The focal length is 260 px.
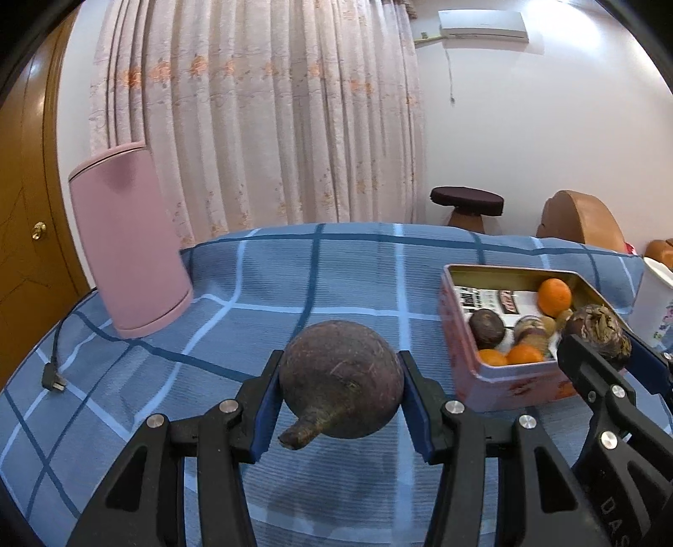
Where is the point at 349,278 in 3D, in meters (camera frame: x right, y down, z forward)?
(0.013, -0.014, 0.305)

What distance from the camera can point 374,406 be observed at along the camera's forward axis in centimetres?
8.1

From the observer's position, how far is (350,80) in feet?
3.929

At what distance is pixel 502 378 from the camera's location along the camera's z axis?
137mm

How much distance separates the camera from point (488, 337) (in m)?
0.197

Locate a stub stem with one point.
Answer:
(307,426)

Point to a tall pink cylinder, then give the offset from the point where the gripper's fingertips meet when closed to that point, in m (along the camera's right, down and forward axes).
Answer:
[125,240], offset (-0.237, -0.090, 0.081)

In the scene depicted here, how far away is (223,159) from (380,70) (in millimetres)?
1433

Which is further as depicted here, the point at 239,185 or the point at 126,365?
the point at 239,185

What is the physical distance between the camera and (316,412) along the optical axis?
0.076 metres

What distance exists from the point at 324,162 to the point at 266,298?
1.121 metres

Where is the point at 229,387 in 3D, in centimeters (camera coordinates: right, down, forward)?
(-9.2, 8.2, 19.3)

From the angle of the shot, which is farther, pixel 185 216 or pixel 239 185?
pixel 239 185

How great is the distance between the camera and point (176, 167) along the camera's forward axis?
709 mm

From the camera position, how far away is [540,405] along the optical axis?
0.144m

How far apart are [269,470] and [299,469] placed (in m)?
0.020

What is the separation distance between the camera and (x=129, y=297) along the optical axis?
0.762 feet

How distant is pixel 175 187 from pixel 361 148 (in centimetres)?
117.6

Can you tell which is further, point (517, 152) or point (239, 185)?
point (517, 152)
